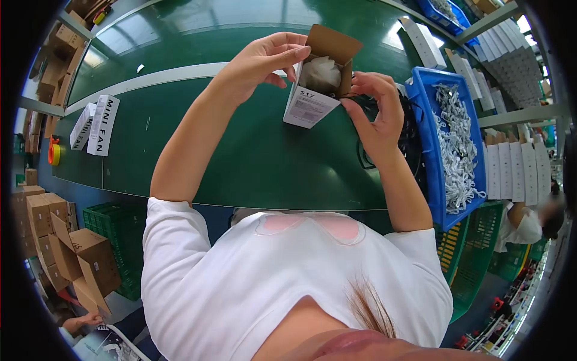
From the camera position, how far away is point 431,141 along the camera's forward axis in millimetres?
361

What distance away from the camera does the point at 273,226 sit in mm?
252

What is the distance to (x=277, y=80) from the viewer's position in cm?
25.1

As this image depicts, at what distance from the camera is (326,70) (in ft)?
0.667

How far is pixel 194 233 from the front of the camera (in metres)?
0.232

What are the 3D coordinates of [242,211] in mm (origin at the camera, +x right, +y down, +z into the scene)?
(-163, 119, 545)

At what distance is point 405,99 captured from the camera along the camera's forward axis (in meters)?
0.412

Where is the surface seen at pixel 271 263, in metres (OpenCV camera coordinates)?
(-0.029, 0.110, 0.205)

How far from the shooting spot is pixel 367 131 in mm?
224

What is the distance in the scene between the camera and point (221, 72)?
18.8 centimetres

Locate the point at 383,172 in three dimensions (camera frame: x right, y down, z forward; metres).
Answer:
(0.144, 0.001, 0.278)

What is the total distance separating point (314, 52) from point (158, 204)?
1.031 feet

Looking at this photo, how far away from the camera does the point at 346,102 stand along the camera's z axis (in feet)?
0.689
